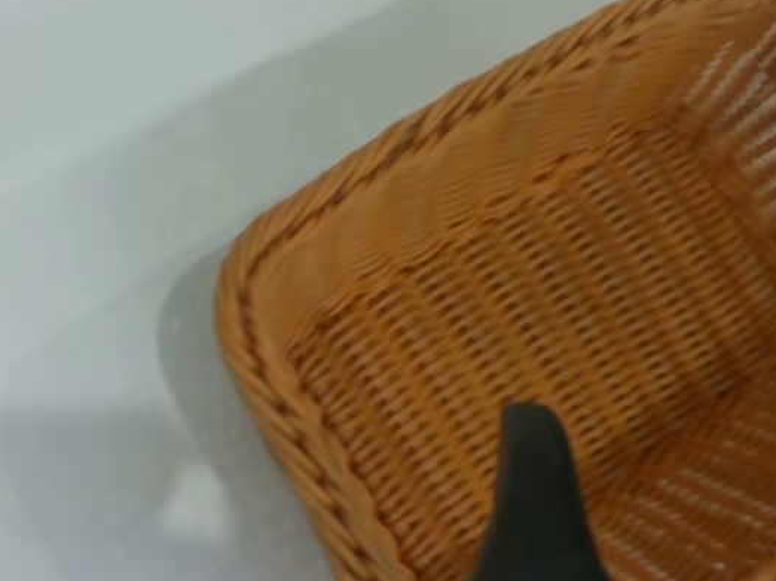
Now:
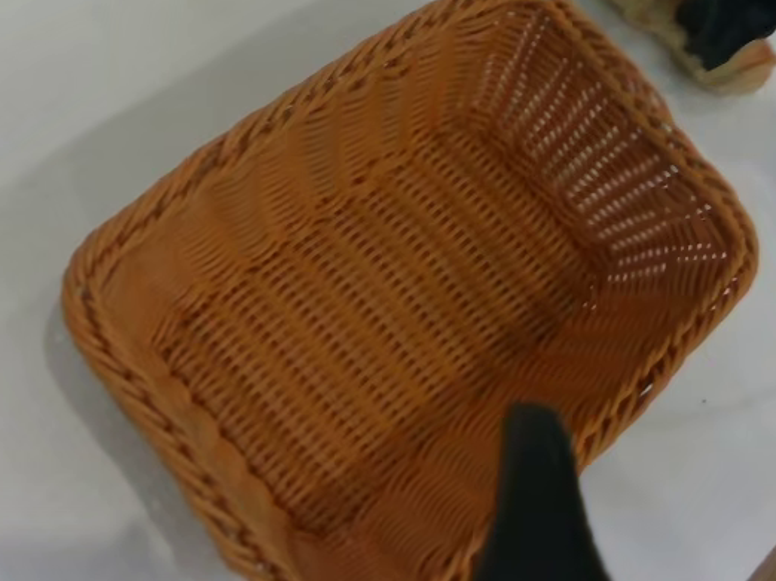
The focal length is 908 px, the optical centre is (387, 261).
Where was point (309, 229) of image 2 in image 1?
[476, 230]
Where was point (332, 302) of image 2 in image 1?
[493, 322]
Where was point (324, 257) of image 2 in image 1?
[490, 267]
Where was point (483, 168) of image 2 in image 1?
[684, 180]
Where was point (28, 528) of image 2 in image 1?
[111, 552]
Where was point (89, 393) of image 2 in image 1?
[199, 393]
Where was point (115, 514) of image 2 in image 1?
[213, 547]
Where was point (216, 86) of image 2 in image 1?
[383, 36]
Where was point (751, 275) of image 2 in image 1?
out of view
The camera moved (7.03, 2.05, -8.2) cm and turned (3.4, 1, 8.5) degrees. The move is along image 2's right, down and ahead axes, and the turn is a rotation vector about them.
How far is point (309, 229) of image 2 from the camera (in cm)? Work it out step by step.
Match in image 1: (476, 230)
Lens distortion: small
With the camera's turn undone = (476, 230) rotated by (-3.4, -1, -8.5) degrees = (458, 272)
Shift in x = 458 - 309 = 149 px
Pixels from centre = 458 - 387 = 71 px
Depth = (focal length * move right - pixels from centre * move ahead) / shift = (908 * 7.03 - 71 * (-8.2)) / 149 = (6383.24 - (-582.2)) / 149 = 6965.44 / 149 = 46.7 cm
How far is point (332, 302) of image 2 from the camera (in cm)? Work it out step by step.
Match in image 1: (493, 322)
Lens distortion: small
With the camera's turn undone = (493, 322) rotated by (-3.4, -1, -8.5) degrees = (489, 361)
Shift in x = 489 - 332 = 157 px
Pixels from centre = 489 - 387 = 102 px
Depth = (focal length * move right - pixels from centre * move ahead) / shift = (908 * 7.03 - 102 * (-8.2)) / 157 = (6383.24 - (-836.4)) / 157 = 7219.64 / 157 = 46.0 cm
